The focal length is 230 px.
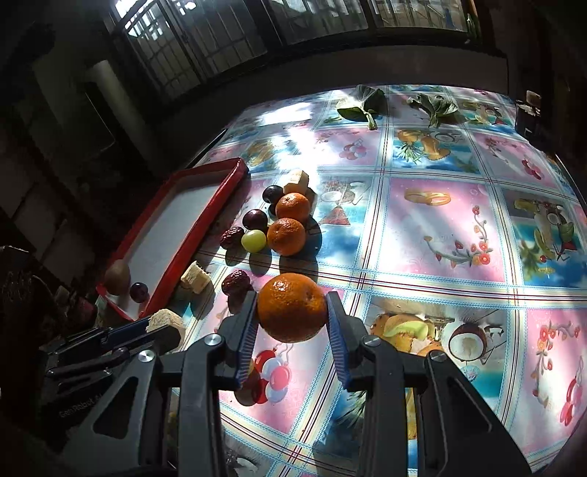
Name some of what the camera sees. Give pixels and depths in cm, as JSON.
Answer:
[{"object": "round orange tangerine", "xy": [291, 307], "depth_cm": 9.9}]

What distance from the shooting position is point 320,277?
0.20 meters

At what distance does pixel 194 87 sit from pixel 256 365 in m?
2.00

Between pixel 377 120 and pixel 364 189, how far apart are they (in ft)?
0.67

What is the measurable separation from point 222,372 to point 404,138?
0.36 metres

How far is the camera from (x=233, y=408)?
0.14 meters

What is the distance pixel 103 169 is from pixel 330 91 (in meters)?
1.68

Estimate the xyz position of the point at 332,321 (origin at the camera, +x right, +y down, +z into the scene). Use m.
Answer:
(0.019, 0.036, 0.097)

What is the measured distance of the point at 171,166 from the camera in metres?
1.83

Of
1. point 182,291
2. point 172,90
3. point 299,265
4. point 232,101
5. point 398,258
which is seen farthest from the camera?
point 172,90

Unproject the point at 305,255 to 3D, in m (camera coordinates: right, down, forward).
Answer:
(0.014, 0.013, 0.216)

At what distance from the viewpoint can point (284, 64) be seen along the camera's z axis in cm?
104.5

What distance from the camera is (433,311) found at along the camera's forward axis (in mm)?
140

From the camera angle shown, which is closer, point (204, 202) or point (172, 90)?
point (204, 202)

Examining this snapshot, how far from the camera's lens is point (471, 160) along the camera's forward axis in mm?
214

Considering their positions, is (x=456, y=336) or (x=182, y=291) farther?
(x=182, y=291)

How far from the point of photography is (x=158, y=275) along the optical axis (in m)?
0.28

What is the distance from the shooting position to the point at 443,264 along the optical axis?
15.8 centimetres
